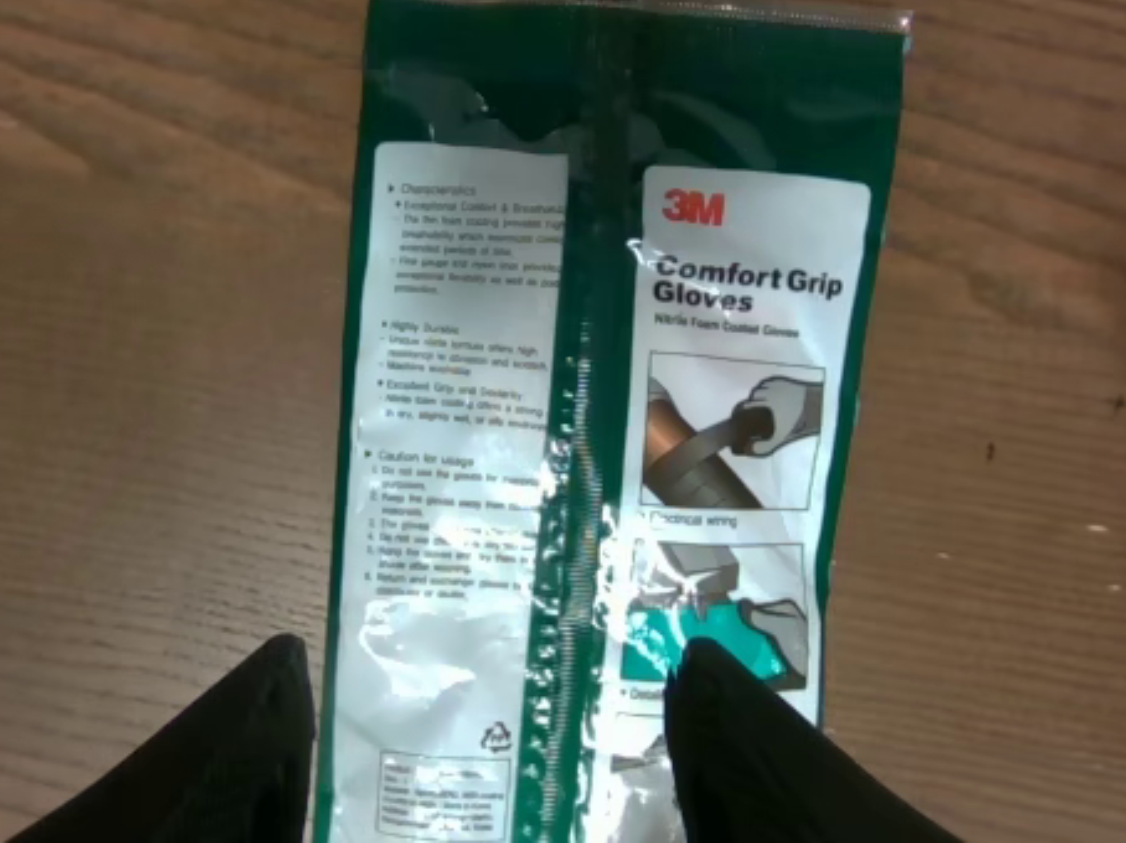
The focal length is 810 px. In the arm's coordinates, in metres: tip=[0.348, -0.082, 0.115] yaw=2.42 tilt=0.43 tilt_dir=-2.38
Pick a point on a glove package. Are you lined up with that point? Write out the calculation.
Glove package: at (631, 145)
Where the gripper would land: (462, 518)
Error right in the picture ≈ 0.041 m
Error up in the picture ≈ 0.094 m
Picture right, in the arm's axes = (cos(yaw), sin(yaw)) = (cos(2.42), sin(2.42)) = (-0.751, 0.661)
Picture up, in the arm's axes = (-sin(yaw), cos(yaw)) = (-0.661, -0.751)
Move = error right * picture right + error up * picture up = 0.041 * (-0.751, 0.661) + 0.094 * (-0.661, -0.751) = (-0.093, -0.043) m
Target = tip + move = (0.348, -0.082) + (-0.093, -0.043) = (0.255, -0.125) m
Distance to move = sqrt((-0.093)^2 + (-0.043)^2) = 0.102 m
Lined up (within 0.02 m)? 0.102 >= 0.02, so no
